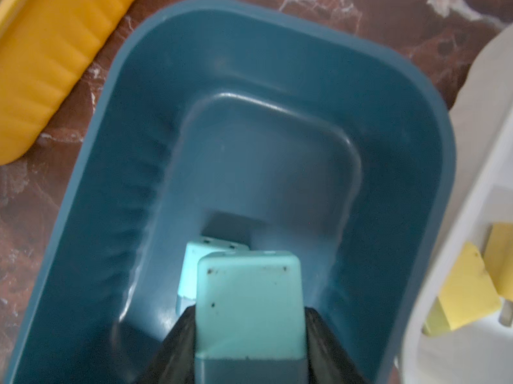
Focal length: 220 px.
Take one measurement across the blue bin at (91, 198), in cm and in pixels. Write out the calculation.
True span ≈ 16.6 cm
Edges: (72, 174), (419, 288)
Span in pixels = √((419 - 72)² + (288 - 174)²) = 365 px
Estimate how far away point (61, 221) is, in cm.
10.7
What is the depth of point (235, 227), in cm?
16.1
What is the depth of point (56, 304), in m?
0.12
